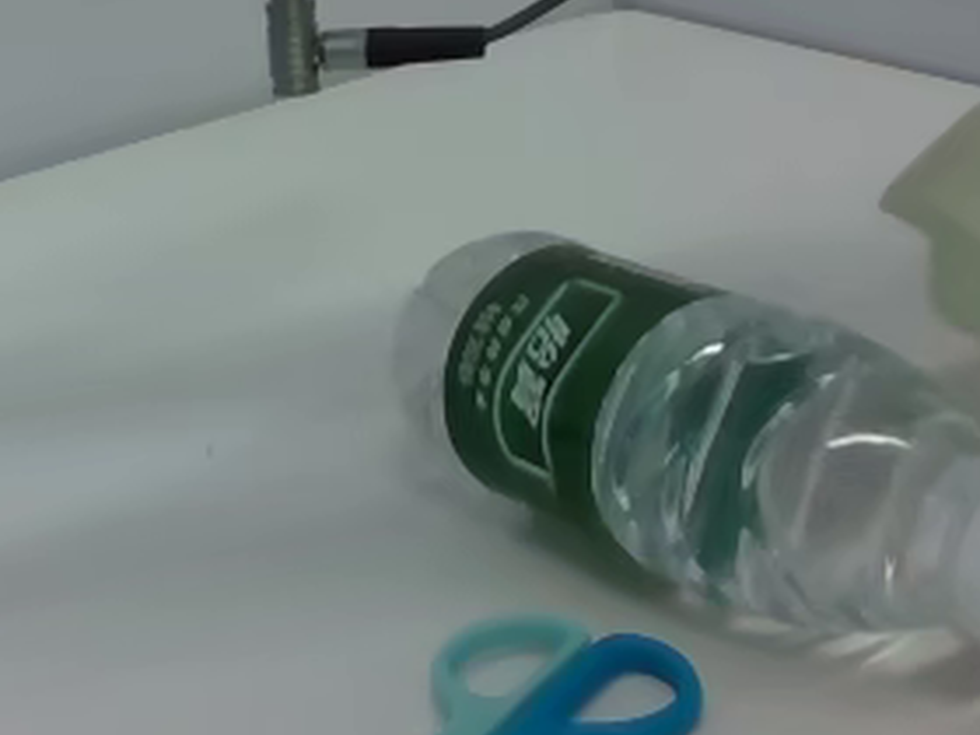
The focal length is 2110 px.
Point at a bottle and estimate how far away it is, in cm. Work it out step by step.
Location: (754, 449)
Edges: (725, 611), (816, 320)
Size in pixels = √((816 - 725)² + (611 - 320)²) = 305 px
True size ≈ 5.9 cm
Depth = focal length × true size / size in pixels = 2110 × 5.9 / 305 = 40.8 cm
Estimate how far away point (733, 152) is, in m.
0.716
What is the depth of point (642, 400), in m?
0.418
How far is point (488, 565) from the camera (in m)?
0.467
